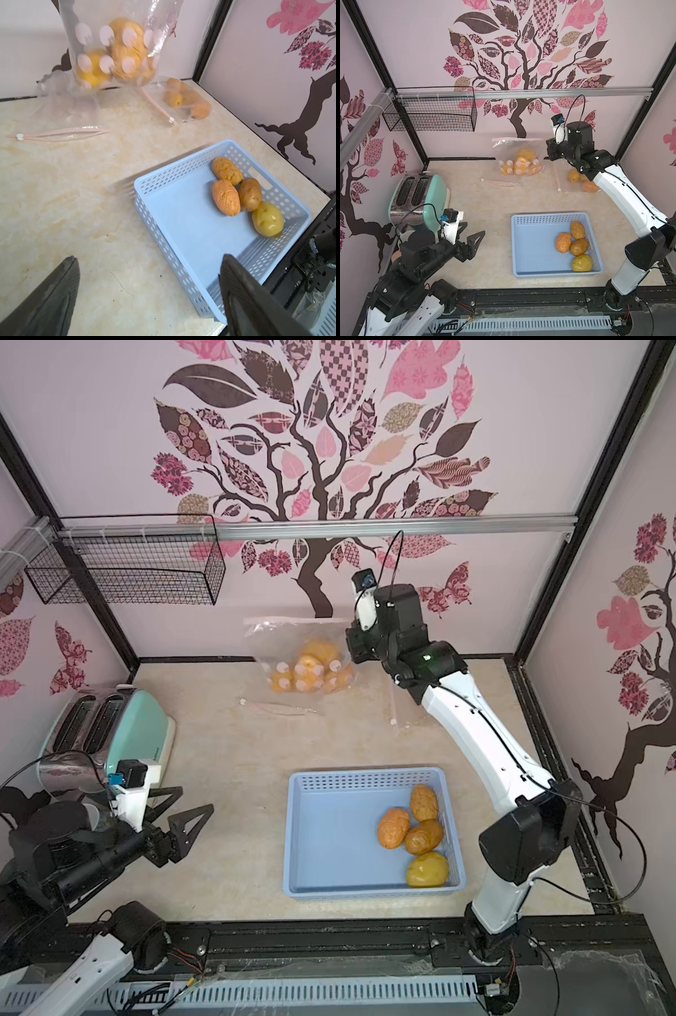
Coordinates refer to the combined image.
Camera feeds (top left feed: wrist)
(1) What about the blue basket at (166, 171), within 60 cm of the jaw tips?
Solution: Yes
